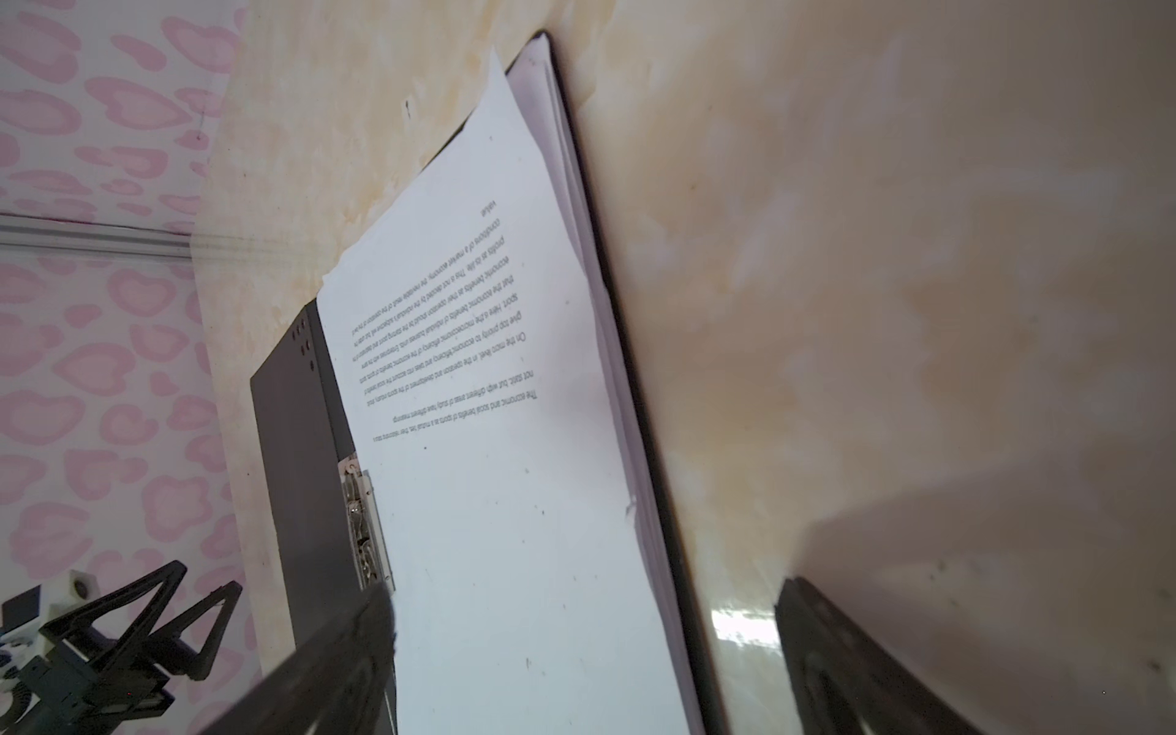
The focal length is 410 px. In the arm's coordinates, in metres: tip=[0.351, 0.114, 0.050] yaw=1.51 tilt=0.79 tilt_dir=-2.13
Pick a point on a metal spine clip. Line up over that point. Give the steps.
Metal spine clip: pixel (369, 552)
Where the gripper would land: (666, 535)
Gap right in the image ≈ -0.210 m
Gap up in the image ≈ -0.080 m
Image right, in the arm's axes = (cos(yaw), sin(yaw)) = (cos(1.51), sin(1.51)) = (0.061, 0.998)
Image up, in the arm's axes = (-sin(yaw), cos(yaw)) = (-0.998, 0.061)
Move = gap right × image right + gap up × image up = -0.210 × (0.061, 0.998) + (-0.080) × (-0.998, 0.061) = (0.067, -0.214) m
Target = tip + move = (0.351, 0.114) + (0.067, -0.214) = (0.418, -0.100) m
Length of the move = √(0.067² + (-0.214)²) = 0.224 m
Lined up to begin with (within 0.02 m)? 0.224 ≥ 0.02, so no
